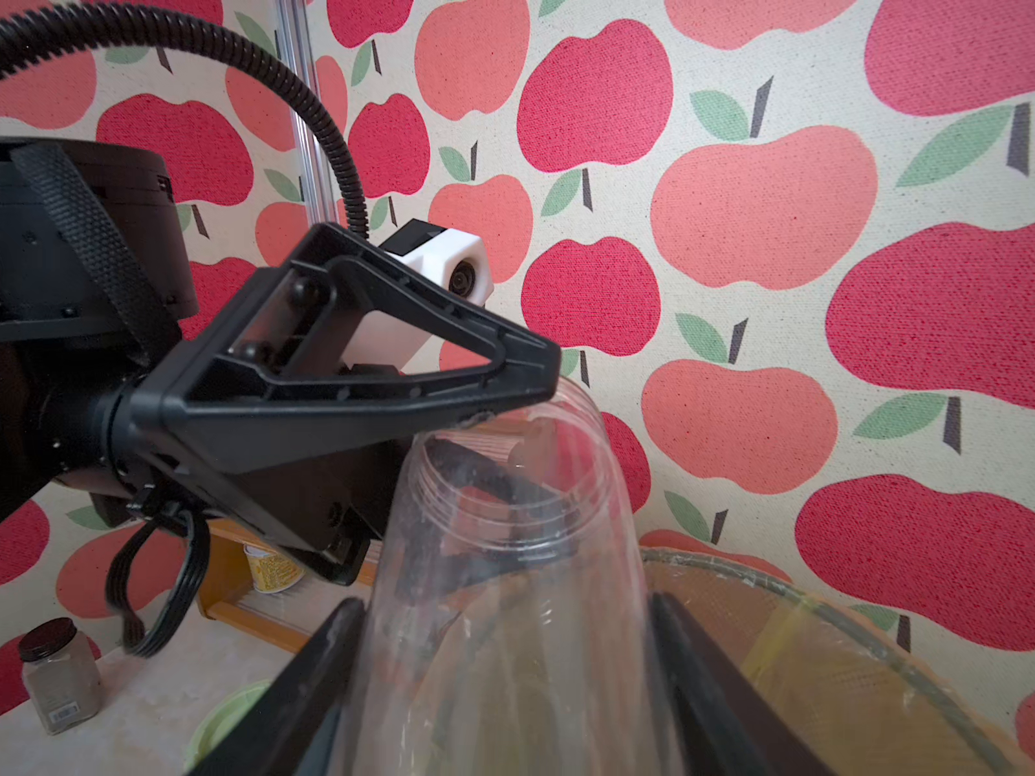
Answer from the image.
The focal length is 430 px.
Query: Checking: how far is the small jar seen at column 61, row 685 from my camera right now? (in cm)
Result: Around 47 cm.
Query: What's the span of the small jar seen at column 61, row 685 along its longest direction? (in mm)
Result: About 114 mm, I think.
